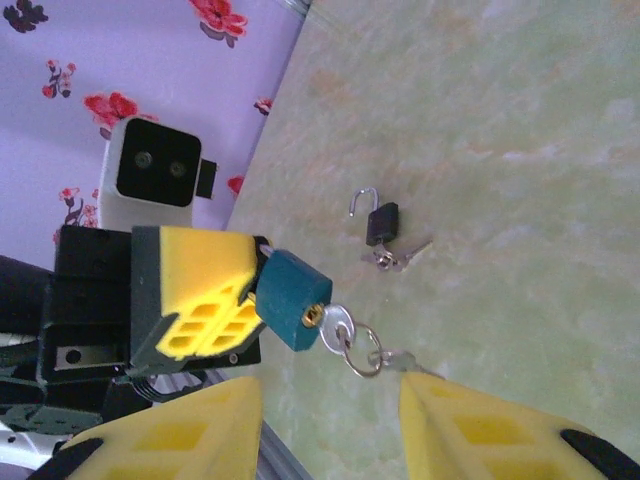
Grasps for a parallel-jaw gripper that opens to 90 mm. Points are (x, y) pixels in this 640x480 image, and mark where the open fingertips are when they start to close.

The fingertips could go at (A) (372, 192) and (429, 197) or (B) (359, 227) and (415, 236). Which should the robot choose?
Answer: B

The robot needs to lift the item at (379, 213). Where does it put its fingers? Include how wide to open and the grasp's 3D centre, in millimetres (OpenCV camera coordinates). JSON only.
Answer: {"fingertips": [[364, 244], [409, 228]], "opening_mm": 52, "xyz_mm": [51, -3, 319]}

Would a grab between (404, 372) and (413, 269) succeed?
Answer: No

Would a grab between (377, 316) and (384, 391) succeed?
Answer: Yes

